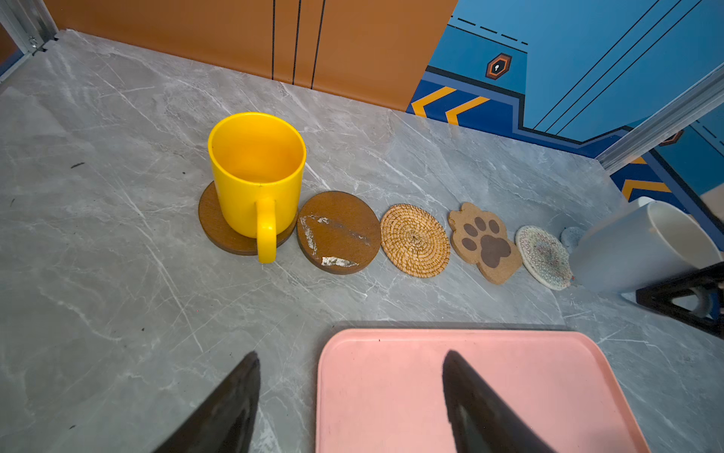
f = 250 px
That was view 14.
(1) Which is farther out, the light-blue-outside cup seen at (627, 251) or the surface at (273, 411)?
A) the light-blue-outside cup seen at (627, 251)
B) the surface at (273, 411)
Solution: A) the light-blue-outside cup seen at (627, 251)
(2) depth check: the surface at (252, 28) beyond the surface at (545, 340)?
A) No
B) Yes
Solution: B) Yes
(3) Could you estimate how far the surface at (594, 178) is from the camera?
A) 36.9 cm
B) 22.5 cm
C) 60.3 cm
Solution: C) 60.3 cm
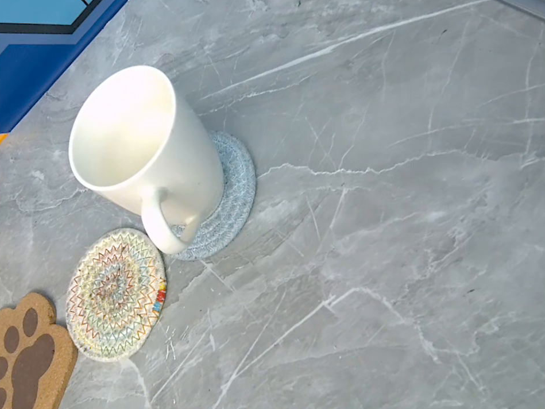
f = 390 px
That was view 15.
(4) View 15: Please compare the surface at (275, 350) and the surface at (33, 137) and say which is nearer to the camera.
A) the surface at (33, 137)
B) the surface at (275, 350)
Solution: B) the surface at (275, 350)
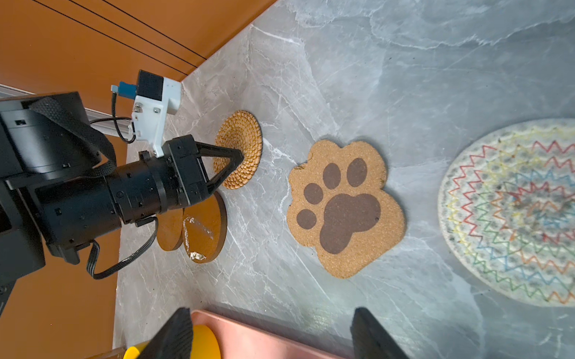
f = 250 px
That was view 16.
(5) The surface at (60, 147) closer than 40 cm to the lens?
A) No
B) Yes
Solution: B) Yes
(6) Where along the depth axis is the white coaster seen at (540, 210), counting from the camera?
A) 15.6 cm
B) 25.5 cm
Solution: A) 15.6 cm
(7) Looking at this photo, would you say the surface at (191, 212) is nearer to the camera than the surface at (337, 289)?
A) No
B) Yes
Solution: A) No
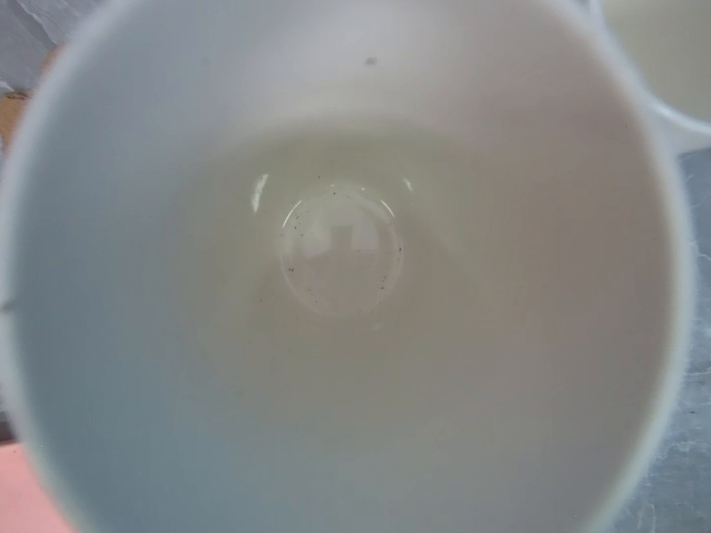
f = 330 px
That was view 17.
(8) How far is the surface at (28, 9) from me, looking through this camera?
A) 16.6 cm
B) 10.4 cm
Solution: A) 16.6 cm
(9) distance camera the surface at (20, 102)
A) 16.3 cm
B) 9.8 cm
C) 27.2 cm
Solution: A) 16.3 cm
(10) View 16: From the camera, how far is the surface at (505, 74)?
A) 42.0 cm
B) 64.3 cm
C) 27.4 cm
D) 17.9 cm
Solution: D) 17.9 cm
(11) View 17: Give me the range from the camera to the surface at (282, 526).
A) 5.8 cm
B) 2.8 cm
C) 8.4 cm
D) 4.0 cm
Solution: A) 5.8 cm
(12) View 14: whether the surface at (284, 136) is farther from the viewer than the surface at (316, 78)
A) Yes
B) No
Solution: B) No
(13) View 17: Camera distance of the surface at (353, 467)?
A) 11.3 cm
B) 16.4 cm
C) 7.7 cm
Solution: C) 7.7 cm
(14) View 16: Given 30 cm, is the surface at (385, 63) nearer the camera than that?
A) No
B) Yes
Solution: B) Yes
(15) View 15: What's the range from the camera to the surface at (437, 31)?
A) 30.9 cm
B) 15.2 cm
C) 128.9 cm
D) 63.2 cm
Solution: A) 30.9 cm
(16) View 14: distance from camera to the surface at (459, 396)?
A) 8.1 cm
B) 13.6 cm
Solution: A) 8.1 cm
